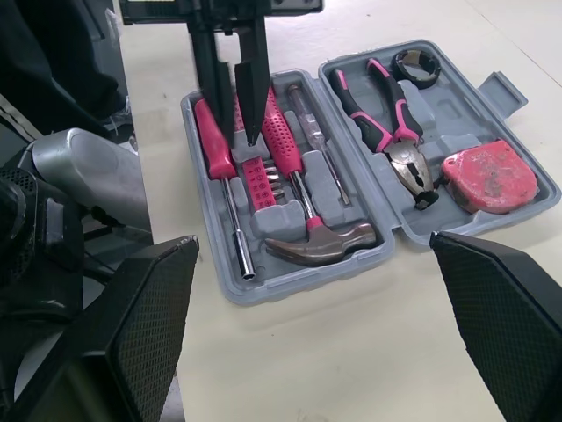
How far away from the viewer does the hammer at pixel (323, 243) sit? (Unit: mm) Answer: roughly 236 mm
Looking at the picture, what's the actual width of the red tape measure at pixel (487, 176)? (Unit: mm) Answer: roughly 60 mm
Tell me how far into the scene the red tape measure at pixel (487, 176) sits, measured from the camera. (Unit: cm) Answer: roughly 25.4 cm
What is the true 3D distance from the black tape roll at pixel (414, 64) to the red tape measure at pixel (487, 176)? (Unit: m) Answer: roughly 0.148 m
